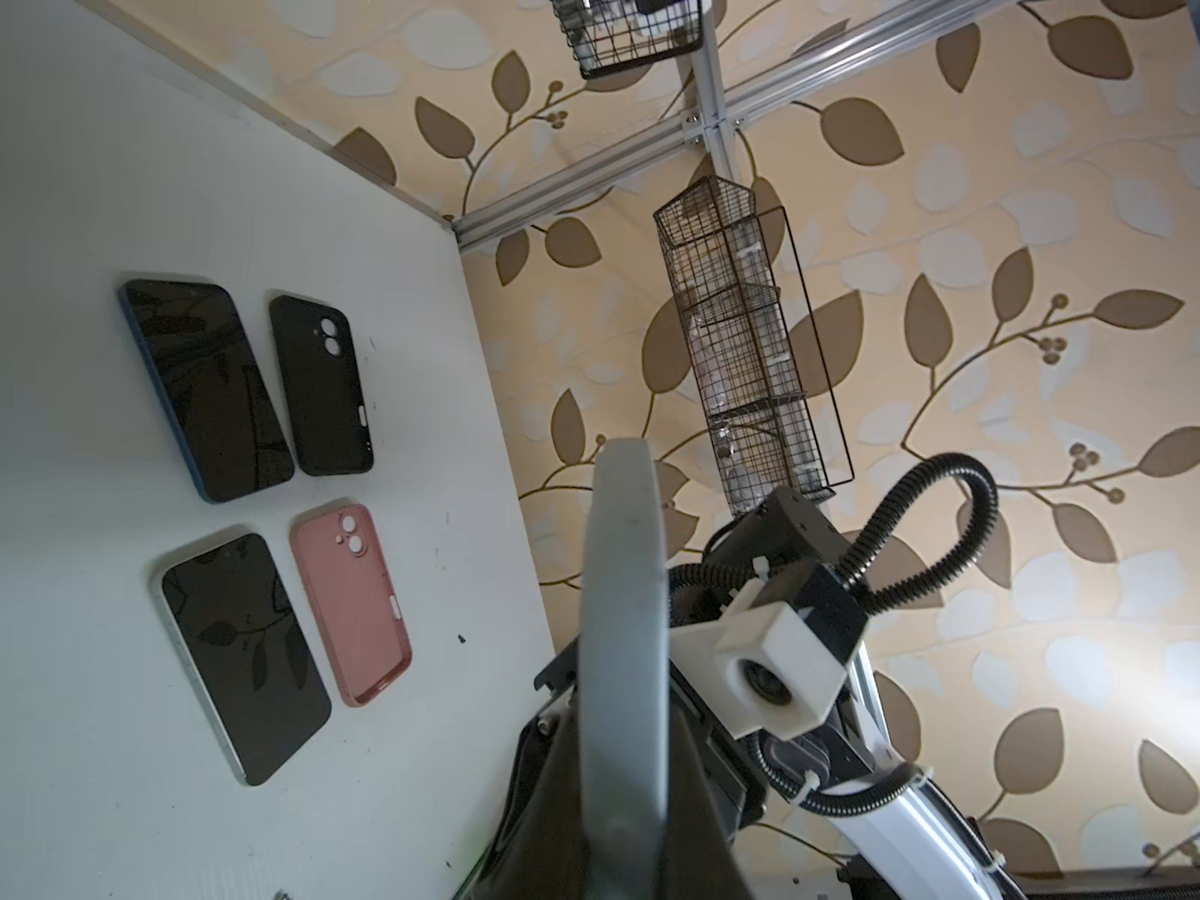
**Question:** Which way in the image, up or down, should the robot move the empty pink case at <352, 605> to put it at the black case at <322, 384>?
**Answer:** Up.

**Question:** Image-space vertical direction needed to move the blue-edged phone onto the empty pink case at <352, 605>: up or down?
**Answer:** Down.

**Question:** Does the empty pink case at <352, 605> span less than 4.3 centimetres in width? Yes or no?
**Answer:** No.

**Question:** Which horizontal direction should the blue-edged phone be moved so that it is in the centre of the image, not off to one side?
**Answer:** Right.

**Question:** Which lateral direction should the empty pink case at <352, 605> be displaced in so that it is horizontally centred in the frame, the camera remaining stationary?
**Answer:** Right.

